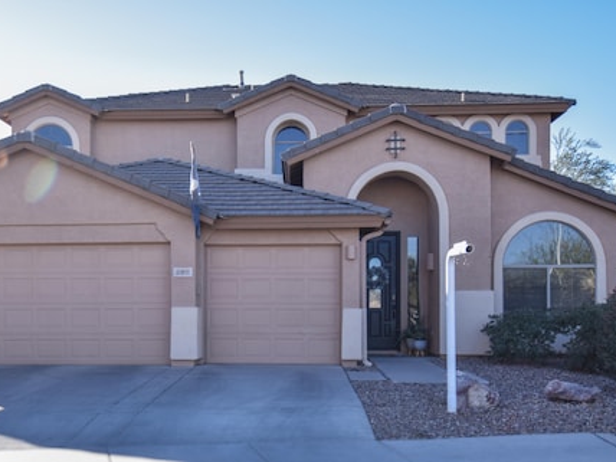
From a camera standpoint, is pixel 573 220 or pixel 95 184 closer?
pixel 95 184

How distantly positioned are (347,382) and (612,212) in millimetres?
7602

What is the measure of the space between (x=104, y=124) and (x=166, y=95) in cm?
257

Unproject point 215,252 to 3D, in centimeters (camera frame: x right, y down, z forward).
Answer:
(-167, 39, 1177)

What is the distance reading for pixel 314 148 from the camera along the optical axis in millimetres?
13369

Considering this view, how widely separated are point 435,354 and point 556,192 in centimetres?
426

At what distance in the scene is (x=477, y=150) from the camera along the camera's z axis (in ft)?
44.8

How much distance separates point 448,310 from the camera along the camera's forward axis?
843 cm

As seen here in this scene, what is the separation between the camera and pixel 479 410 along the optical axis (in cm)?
818

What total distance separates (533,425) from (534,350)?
5.37 meters

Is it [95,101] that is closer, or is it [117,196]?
[117,196]

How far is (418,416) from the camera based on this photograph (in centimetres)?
793

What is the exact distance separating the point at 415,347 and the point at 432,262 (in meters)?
1.82

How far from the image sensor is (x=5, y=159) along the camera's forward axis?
1142 centimetres

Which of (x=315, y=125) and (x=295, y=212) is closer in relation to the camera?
(x=295, y=212)

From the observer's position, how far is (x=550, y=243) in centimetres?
1438

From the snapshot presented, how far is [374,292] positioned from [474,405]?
21.0ft

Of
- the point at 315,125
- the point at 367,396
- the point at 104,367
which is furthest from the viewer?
the point at 315,125

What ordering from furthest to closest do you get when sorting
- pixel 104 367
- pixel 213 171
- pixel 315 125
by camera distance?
pixel 315 125, pixel 213 171, pixel 104 367

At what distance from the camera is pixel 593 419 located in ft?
25.7

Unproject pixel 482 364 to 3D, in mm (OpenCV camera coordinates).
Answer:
(3289, 2530, 12767)

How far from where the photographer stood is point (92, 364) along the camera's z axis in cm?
1134

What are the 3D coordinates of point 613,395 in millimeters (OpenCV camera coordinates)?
(4218, 2272, 9492)
